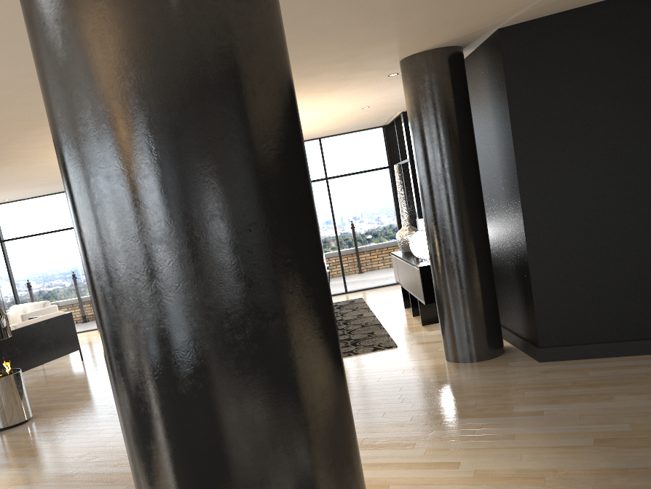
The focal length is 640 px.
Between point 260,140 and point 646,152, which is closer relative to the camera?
point 260,140

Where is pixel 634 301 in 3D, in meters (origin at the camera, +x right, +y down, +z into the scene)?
(2.46, 0.46, 5.16)

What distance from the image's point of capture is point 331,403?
235cm

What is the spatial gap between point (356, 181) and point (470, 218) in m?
5.72

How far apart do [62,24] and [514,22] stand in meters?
4.00

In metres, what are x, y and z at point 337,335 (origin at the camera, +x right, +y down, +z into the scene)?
(0.05, 0.35, 2.48)

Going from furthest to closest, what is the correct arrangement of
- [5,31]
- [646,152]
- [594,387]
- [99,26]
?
1. [646,152]
2. [594,387]
3. [5,31]
4. [99,26]

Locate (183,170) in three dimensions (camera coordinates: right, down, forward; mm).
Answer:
(-454, -234, 2081)

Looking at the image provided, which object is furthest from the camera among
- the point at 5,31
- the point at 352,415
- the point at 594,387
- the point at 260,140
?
the point at 594,387

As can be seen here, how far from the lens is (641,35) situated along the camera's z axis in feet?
16.2

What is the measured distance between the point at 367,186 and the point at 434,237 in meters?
5.59

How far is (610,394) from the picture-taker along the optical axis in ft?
14.5

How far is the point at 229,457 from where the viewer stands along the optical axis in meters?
2.13

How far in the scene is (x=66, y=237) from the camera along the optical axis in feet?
40.7

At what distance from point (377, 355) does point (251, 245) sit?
4.69 m

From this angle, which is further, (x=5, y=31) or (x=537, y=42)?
(x=537, y=42)

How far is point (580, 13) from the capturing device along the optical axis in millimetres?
5071

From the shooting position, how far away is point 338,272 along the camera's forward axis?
11.4 metres

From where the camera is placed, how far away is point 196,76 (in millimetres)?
2096

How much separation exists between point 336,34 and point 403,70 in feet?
4.70

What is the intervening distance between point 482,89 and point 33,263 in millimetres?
9760

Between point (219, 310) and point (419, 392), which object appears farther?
point (419, 392)

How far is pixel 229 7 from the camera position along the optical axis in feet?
7.11
